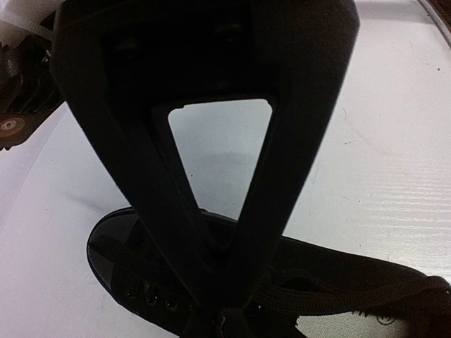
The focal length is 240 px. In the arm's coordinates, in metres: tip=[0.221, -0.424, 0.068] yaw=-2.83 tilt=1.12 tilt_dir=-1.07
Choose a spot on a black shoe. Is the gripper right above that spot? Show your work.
Black shoe: at (387, 308)
Going straight down, the gripper lands at: (220, 286)
Gap right in the picture: about 0.079 m
Gap up in the picture: about -0.021 m
Picture right, in the arm's axes = (cos(yaw), sin(yaw)) = (cos(-2.83), sin(-2.83)) = (-0.952, -0.307)
Picture up, in the arm's axes = (-sin(yaw), cos(yaw)) = (0.307, -0.952)
Move = gap right * picture right + gap up * picture up = 0.079 * (-0.952, -0.307) + (-0.021) * (0.307, -0.952) = (-0.082, -0.004) m
Target = tip + move = (0.221, -0.424) + (-0.082, -0.004) = (0.139, -0.428) m
Length of the move = sqrt((-0.082)^2 + (-0.004)^2) = 0.082 m
Lined up (within 0.02 m)? 0.082 >= 0.02, so no
